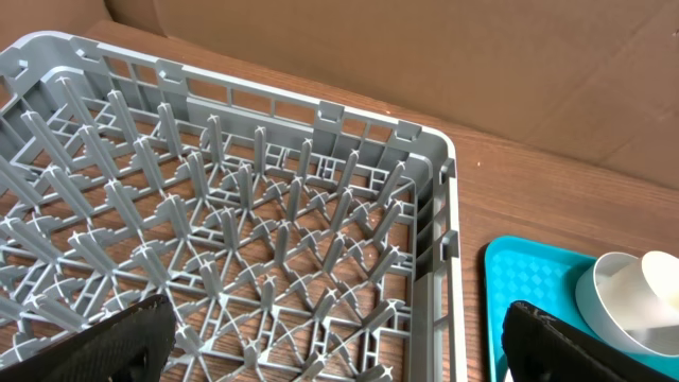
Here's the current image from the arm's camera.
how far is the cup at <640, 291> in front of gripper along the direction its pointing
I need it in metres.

0.213 m.

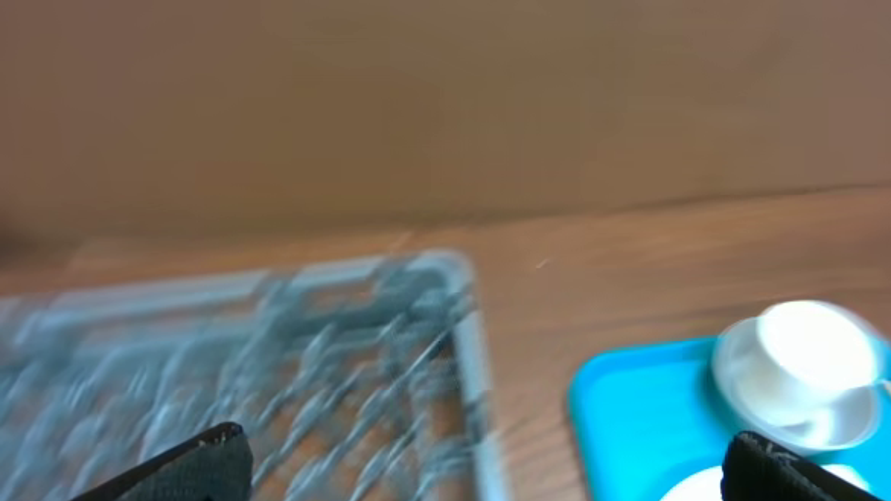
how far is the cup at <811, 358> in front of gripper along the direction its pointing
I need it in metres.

0.225 m.

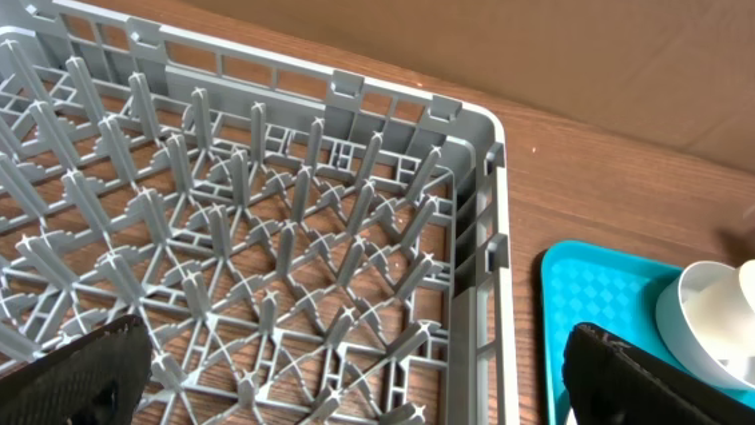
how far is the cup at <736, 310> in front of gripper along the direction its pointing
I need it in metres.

0.213 m.

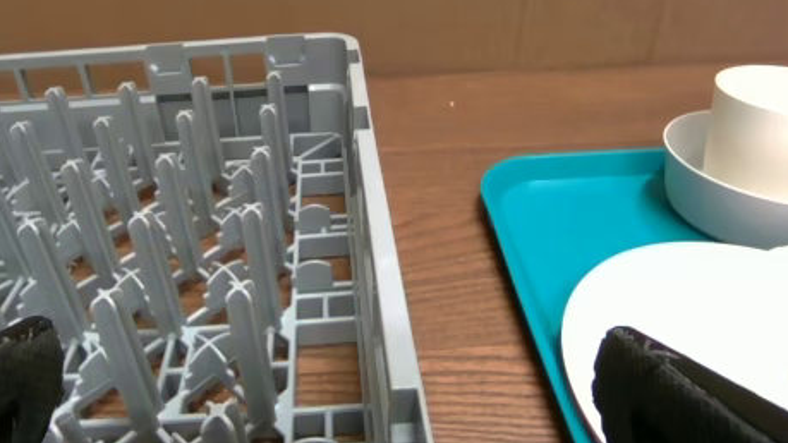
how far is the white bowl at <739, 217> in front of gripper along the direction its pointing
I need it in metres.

0.202 m.

